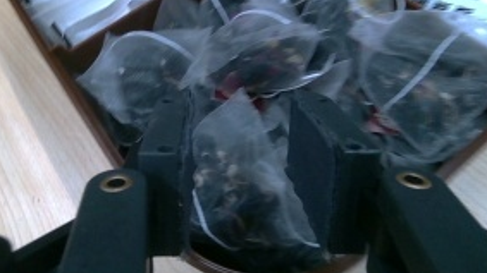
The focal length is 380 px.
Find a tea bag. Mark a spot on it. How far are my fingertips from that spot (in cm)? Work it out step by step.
Where the fingertips would meet: pixel (238, 114), depth ≈ 11.2 cm
Tea bag: pixel (135, 72), depth ≈ 14.9 cm
Ahead = object depth - fingertip depth = 14.9 - 11.2 = 3.7 cm
Right of the fingertips ≈ -3.8 cm
Down from the fingertips ≈ -1.4 cm
Straight-line distance = √(ahead² + right² + down²) = √(3.7² + (-3.8)² + (-1.4)²) = 5.5 cm
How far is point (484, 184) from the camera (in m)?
0.158
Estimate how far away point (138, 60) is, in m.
0.151
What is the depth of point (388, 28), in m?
0.139
